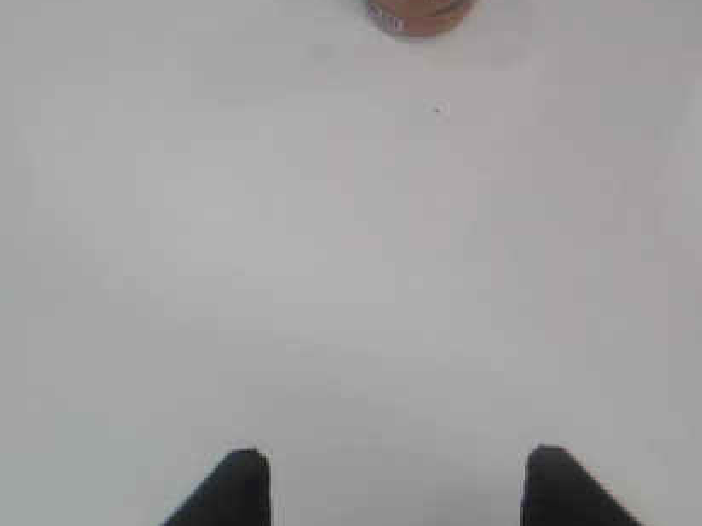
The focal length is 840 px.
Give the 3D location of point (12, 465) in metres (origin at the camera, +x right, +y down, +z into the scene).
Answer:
(-0.148, 0.089, 0.374)

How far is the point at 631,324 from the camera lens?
0.38 meters

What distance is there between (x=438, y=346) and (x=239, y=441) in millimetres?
100

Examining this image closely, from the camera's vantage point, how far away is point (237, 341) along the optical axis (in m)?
0.38

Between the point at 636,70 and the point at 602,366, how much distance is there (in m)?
0.14

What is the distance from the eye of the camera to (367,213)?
38.4 cm

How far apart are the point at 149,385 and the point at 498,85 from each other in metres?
0.21

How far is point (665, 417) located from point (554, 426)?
0.169 ft

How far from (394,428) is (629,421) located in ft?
0.36

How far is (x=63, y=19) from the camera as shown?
15.19 inches

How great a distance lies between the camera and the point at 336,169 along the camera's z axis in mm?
385

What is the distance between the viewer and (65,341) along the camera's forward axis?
0.38m

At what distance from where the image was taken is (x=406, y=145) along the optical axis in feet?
1.27

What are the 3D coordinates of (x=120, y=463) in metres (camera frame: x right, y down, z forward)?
(-0.102, 0.089, 0.375)

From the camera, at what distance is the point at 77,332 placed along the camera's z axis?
37.8cm

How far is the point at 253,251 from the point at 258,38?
0.10m

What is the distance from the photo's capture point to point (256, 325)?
38.0cm

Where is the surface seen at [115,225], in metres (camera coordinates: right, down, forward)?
(-0.105, -0.017, 0.381)
